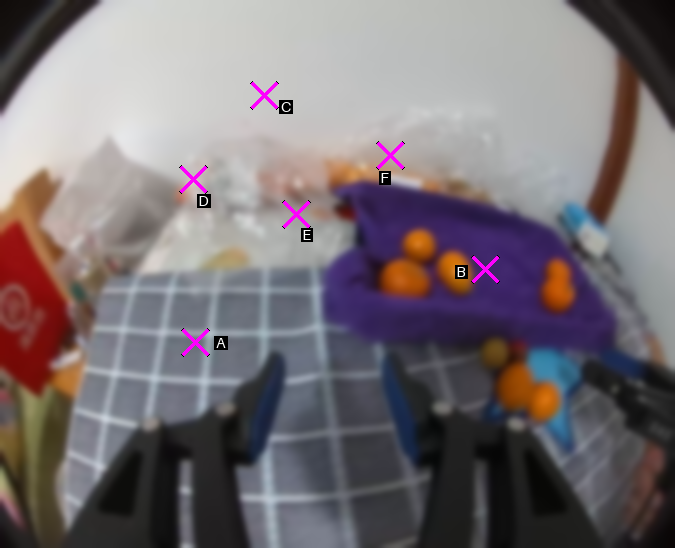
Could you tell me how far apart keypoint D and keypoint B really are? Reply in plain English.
Taking depth into account, keypoint D and keypoint B are 34.6cm apart.
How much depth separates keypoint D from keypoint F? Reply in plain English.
The range offset of keypoint F beyond keypoint D is 10.4cm.
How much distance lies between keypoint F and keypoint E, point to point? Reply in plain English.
The distance separating keypoint F and keypoint E is roughly 19.3cm.
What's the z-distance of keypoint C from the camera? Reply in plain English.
Relative to the camera, keypoint C sits at a depth of 31.9cm.
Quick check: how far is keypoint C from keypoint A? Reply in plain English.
Taking depth into account, keypoint C and keypoint A are 38.4cm apart.
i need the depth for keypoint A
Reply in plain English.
The camera depth at keypoint A is 17.4cm.
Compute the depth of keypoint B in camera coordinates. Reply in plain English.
In this image, the depth of keypoint B is roughly 25.7cm.
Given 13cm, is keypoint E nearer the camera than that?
no
